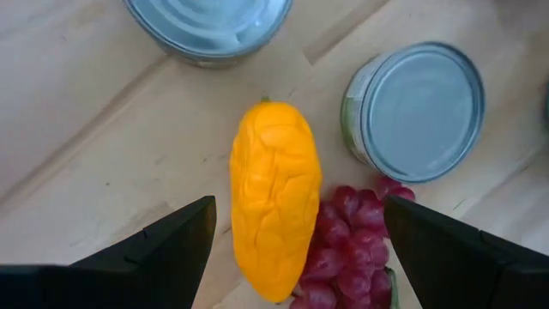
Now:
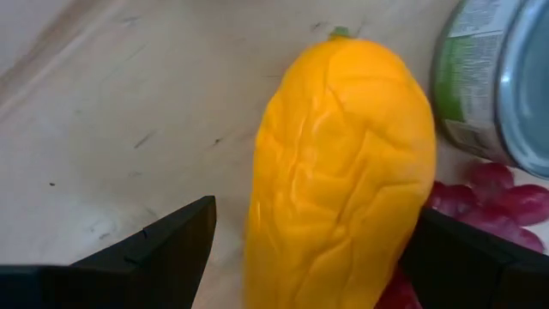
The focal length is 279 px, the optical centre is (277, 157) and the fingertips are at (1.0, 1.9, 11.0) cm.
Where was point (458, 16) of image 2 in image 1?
[350, 85]
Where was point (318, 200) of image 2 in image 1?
[257, 189]
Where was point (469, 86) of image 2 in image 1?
[353, 127]
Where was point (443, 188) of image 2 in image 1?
[352, 190]
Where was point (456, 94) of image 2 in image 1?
[350, 132]
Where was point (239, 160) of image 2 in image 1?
[219, 171]
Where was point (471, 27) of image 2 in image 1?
[353, 93]
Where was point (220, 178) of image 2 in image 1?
[207, 182]
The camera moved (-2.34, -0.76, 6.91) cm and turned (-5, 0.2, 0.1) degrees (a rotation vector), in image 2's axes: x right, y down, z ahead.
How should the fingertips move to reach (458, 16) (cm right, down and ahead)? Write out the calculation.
Same point in image 1: (350, 85)
Lens distortion: small
With the camera's turn undone = (350, 85) rotated by (5, -0.2, -0.1) degrees = (351, 58)
Shift in x = 351 − 458 = -107 px
Pixels from centre = 351 − 277 = 74 px
Depth = (focal length × move right − pixels from centre × move ahead) / shift = (279 × (-2.34) − 74 × 6.91) / (-107) = (-652.86 − 511.34) / (-107) = -1164.2 / (-107) = 10.9 cm
Right of the camera = (x − centre x) × depth / focal length = (458 − 277) × 10.9 / 279 = 7.1 cm
Down from the camera = (y − centre y) × depth / focal length = (16 − 157) × 10.9 / 279 = -5.5 cm
From the fingertips = (right, down, depth) − fingertips = (7.1, -5.5, 10.9) − (1.0, 1.9, 11.0) = (6.1, -7.4, -0.1) cm
Would the fingertips close on that exact spot? no
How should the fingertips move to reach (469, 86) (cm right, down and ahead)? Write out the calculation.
Same point in image 1: (353, 127)
Lens distortion: small
With the camera's turn undone = (353, 127) rotated by (5, -0.2, -0.1) degrees = (353, 102)
Shift in x = 353 − 469 = -116 px
Pixels from centre = 353 − 277 = 76 px
Depth = (focal length × move right − pixels from centre × move ahead) / shift = (279 × (-2.34) − 76 × 6.91) / (-116) = (-652.86 − 525.16) / (-116) = -1178.02 / (-116) = 10.2 cm
Right of the camera = (x − centre x) × depth / focal length = (469 − 277) × 10.2 / 279 = 7.0 cm
Down from the camera = (y − centre y) × depth / focal length = (86 − 157) × 10.2 / 279 = -2.6 cm
From the fingertips = (right, down, depth) − fingertips = (7.0, -2.6, 10.2) − (1.0, 1.9, 11.0) = (6.0, -4.5, -0.8) cm
Would the fingertips close on that exact spot? no
